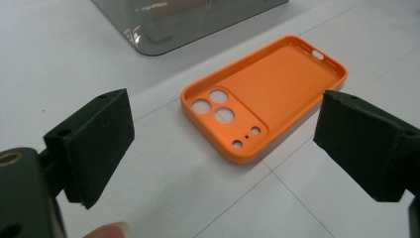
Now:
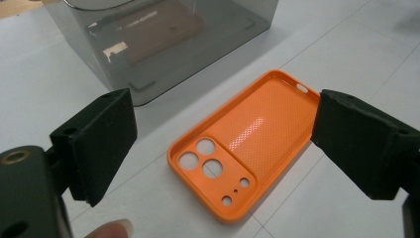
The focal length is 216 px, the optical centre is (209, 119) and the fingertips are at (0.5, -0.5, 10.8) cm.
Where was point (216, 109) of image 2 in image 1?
[231, 66]
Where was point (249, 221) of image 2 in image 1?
[258, 165]
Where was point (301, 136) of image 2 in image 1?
[314, 97]
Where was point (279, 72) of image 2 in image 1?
[296, 39]
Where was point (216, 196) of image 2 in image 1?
[227, 139]
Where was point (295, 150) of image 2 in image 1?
[308, 108]
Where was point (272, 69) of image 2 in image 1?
[290, 35]
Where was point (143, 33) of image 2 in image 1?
out of view
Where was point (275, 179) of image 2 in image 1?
[286, 131]
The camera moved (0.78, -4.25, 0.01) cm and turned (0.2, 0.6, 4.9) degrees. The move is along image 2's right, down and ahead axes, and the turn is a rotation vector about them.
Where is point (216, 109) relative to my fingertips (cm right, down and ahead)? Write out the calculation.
In image 1: (231, 66)
Lens distortion: small
With the camera's turn undone = (231, 66) rotated by (-0.2, -0.6, -4.9) degrees = (224, 65)
Parallax in y = 65 − 109 = -44 px
Pixels from centre = 65 − 119 = -54 px
Depth = (focal length × move down − pixels from centre × move ahead) ÷ parallax = (216 × (-4.25) − (-54) × 0.01) ÷ (-44) = (-918 − (-0.54)) ÷ (-44) = -917.46 ÷ (-44) = 20.9 cm
Right of the camera = (x − centre x) × depth ÷ focal length = (216 − 209) × 20.9 ÷ 216 = 0.7 cm
Down from the camera = (y − centre y) × depth ÷ focal length = (109 − 119) × 20.9 ÷ 216 = -1.0 cm
From the fingertips = (right, down, depth) − fingertips = (0.7, -1.0, 20.9) − (0.5, -0.5, 10.8) = (0.2, -0.5, 10.1) cm
Would closing now pinch that exact spot? no
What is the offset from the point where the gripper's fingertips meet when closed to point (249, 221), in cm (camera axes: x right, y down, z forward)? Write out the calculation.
In image 1: (258, 165)
Lens distortion: small
With the camera's turn undone = (258, 165) rotated by (-0.2, -0.6, -4.9) degrees = (259, 161)
Parallax in y = 161 − 221 = -60 px
Pixels from centre = 161 − 119 = 42 px
Depth = (focal length × move down − pixels from centre × move ahead) ÷ parallax = (216 × (-4.25) − 42 × 0.01) ÷ (-60) = (-918 − 0.42) ÷ (-60) = -918.42 ÷ (-60) = 15.3 cm
Right of the camera = (x − centre x) × depth ÷ focal length = (249 − 209) × 15.3 ÷ 216 = 2.8 cm
Down from the camera = (y − centre y) × depth ÷ focal length = (221 − 119) × 15.3 ÷ 216 = 7.2 cm
From the fingertips = (right, down, depth) − fingertips = (2.8, 7.2, 15.3) − (0.5, -0.5, 10.8) = (2.3, 7.7, 4.5) cm
Would closing now pinch that exact spot? no
